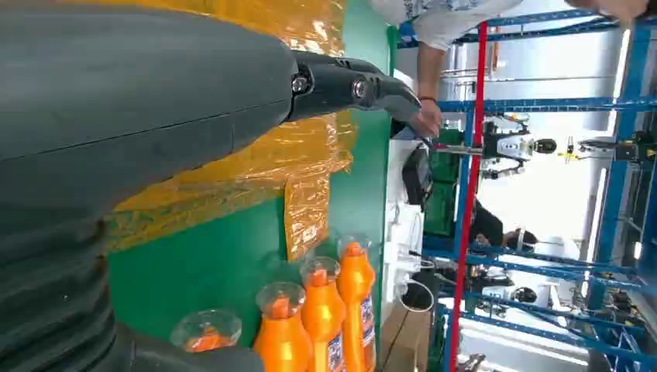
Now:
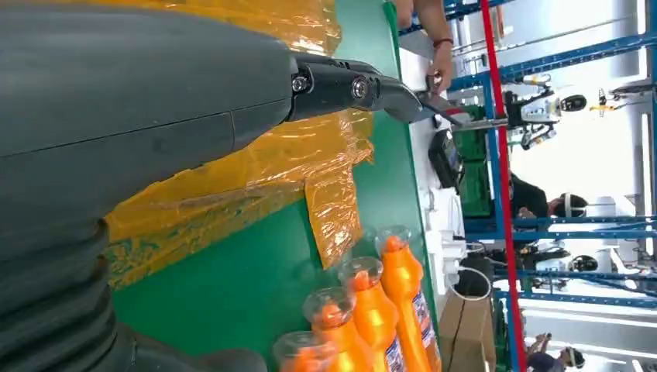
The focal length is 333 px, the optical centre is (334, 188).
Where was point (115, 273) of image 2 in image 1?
[114, 238]
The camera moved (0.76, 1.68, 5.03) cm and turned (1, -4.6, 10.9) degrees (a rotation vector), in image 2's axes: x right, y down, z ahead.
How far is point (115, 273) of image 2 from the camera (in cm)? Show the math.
Same point in image 1: (114, 238)
Lens distortion: small
With the camera's turn undone = (114, 238) rotated by (-1, 4.6, -10.9) degrees = (163, 278)
Shift in x = 163 - 115 = 48 px
Pixels from centre = 163 - 334 = -171 px
Depth = (focal length * move right - pixels from centre * move ahead) / shift = (333 * 0.76 - (-171) * 5.03) / 48 = (253.08 - (-860.13)) / 48 = 1113.21 / 48 = 23.2 cm
